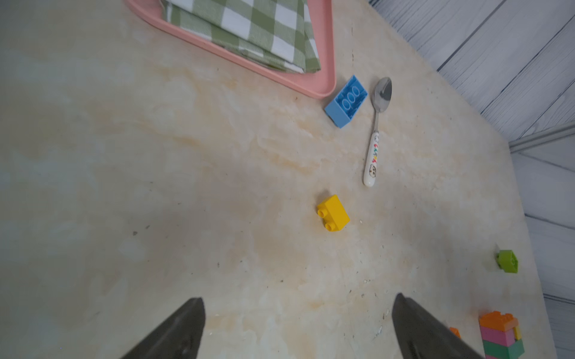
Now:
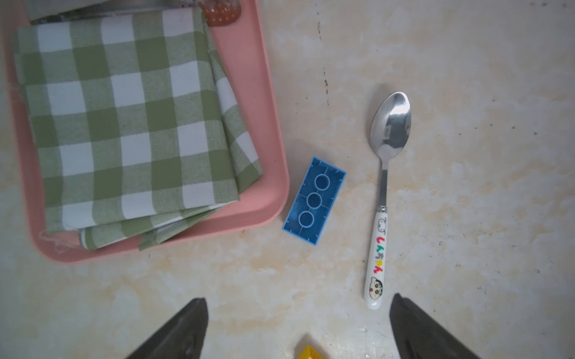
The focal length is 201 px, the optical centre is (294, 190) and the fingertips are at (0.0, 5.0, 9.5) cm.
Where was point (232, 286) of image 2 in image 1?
[281, 130]
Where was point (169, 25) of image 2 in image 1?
out of view
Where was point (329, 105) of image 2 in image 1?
[353, 67]
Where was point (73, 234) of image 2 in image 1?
[156, 2]
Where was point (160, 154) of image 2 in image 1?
[259, 7]
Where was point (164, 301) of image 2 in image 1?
[221, 110]
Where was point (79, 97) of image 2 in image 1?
out of view
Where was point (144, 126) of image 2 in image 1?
out of view
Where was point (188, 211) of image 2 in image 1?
[269, 55]
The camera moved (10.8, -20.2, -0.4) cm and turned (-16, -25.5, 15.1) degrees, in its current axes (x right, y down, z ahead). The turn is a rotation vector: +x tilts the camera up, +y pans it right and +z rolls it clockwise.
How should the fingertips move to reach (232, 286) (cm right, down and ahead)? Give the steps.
In image 1: (281, 130)
Lens distortion: small
Corrected for the turn = (281, 130) rotated by (16, 25.5, -15.1) degrees = (351, 49)
Parallax in y = 49 - 286 = -237 px
Pixels from centre = 49 - 190 = -141 px
Depth = (focal length · move down - pixels from centre · move ahead) / parallax = (201 · (-20.2) - (-141) · (-0.4)) / (-237) = (-4060.2 - 56.4) / (-237) = -4116.6 / (-237) = 17.4 cm
Right of the camera ≈ -5.3 cm
Down from the camera ≈ 7.8 cm
From the fingertips = (right, down, depth) - fingertips = (-5.3, 7.8, 17.4) - (0.0, 5.0, 9.5) = (-5.3, 2.8, 7.9) cm
Between the fingers? no
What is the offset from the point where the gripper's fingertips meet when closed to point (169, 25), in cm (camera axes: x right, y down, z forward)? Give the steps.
In image 1: out of view, so can't triangulate
Depth ≈ 16.6 cm
Right of the camera ≈ -10.3 cm
Down from the camera ≈ -12.8 cm
From the fingertips = (right, down, depth) - fingertips = (-10.3, -12.8, 16.6) - (0.0, 5.0, 9.5) = (-10.3, -17.8, 7.1) cm
Between the fingers? no
